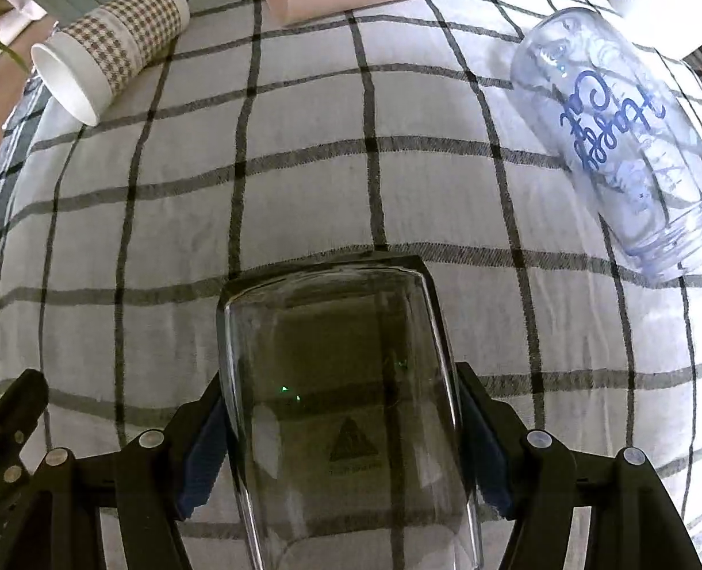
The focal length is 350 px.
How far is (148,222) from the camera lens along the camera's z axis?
0.157m

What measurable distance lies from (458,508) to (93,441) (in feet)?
0.591

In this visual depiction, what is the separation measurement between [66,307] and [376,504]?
0.623 ft

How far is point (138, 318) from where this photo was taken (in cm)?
15.0

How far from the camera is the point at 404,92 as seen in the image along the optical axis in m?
0.153

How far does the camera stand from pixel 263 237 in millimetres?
149

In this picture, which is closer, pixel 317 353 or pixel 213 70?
pixel 317 353

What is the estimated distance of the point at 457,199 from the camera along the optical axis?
0.142m

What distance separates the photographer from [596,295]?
0.422ft

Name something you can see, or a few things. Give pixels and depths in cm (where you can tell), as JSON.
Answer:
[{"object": "checked cloth", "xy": [340, 181], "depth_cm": 14.9}, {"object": "clear glass cup", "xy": [345, 411]}]

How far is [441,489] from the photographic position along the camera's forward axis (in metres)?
0.085

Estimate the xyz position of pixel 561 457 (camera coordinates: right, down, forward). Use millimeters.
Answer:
(50, 41, 66)

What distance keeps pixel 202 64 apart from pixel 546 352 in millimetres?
240

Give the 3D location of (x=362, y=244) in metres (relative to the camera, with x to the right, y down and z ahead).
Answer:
(0.005, -0.016, 0.144)

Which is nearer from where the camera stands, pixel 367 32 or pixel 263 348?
pixel 263 348

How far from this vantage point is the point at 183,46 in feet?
0.584

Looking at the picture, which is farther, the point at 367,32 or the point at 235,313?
the point at 367,32
